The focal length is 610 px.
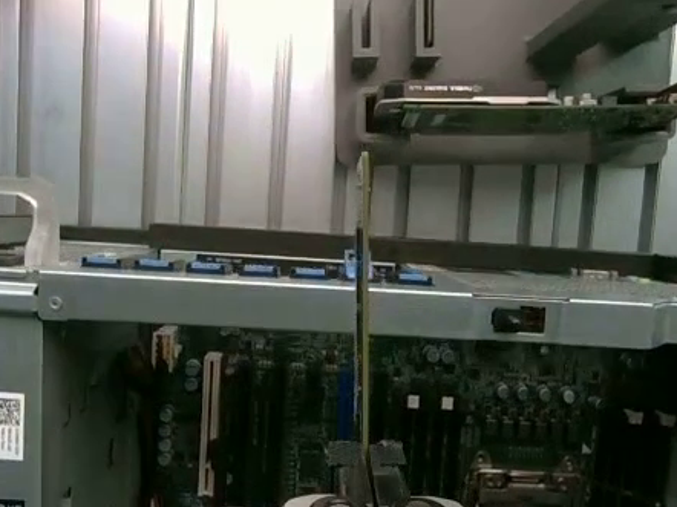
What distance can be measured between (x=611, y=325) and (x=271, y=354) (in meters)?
0.20

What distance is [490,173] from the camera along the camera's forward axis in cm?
38.5

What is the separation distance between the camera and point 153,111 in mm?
372

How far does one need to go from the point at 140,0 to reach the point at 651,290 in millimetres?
328

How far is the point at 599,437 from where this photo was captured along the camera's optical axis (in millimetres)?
376

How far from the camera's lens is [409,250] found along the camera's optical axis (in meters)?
0.37

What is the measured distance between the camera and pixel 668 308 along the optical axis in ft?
0.78

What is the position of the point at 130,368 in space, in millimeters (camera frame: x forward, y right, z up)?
(293, -103, -57)

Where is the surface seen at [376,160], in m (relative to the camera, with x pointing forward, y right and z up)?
(0.375, 0.023, 0.057)

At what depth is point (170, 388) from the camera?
1.183 feet

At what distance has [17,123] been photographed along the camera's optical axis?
36.8cm

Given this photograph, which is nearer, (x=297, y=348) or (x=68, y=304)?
(x=68, y=304)

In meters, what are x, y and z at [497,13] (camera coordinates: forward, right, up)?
(0.372, 0.096, 0.146)

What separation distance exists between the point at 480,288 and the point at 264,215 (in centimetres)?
17.8

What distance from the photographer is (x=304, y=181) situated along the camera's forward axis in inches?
14.89

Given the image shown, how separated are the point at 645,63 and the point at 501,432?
0.25 meters

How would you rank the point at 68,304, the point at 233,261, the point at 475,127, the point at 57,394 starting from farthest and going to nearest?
the point at 233,261, the point at 475,127, the point at 57,394, the point at 68,304

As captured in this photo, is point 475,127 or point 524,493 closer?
point 475,127

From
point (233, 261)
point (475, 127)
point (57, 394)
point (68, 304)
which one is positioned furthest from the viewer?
point (233, 261)

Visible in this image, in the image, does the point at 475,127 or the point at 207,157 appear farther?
the point at 207,157

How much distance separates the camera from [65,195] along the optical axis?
37.1 cm

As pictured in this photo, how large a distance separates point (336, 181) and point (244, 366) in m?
0.13

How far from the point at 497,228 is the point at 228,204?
170mm
